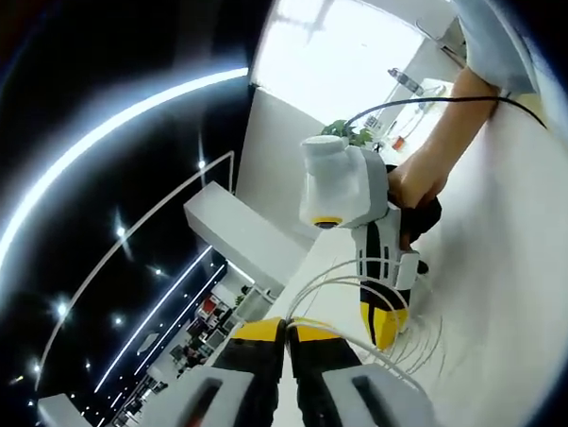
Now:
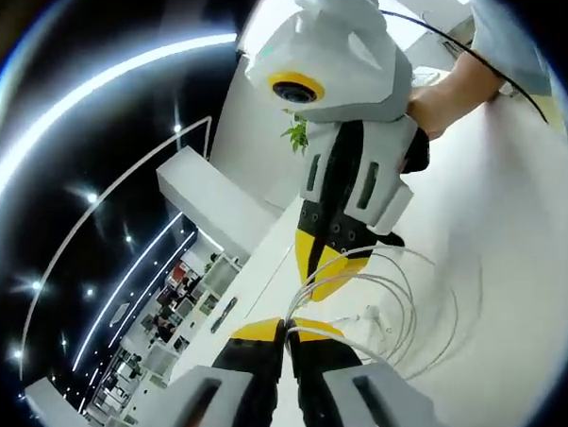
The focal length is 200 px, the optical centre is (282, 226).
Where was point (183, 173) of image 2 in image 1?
[210, 208]
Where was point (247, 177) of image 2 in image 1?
[275, 209]
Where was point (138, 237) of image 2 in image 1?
[168, 270]
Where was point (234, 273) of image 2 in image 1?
[267, 305]
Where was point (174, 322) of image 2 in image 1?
[204, 353]
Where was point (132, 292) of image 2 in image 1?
[161, 323]
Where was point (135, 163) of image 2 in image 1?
[162, 199]
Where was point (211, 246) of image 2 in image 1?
[242, 278]
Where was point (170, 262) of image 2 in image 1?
[200, 294]
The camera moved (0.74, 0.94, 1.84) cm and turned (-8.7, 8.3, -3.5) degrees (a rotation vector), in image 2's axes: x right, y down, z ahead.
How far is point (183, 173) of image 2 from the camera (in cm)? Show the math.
In image 1: (210, 208)
Lens distortion: too large to triangulate
Depth by eye ~ 278.1 cm
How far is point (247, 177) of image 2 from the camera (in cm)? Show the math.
In image 1: (275, 209)
Lens distortion: small
With the camera's turn undone = (275, 209) rotated by (8.7, -8.3, 3.5) degrees = (247, 176)
Disparity in y = 176 - 177 = -1 px, too small to triangulate
Depth by eye ~ 367.7 cm
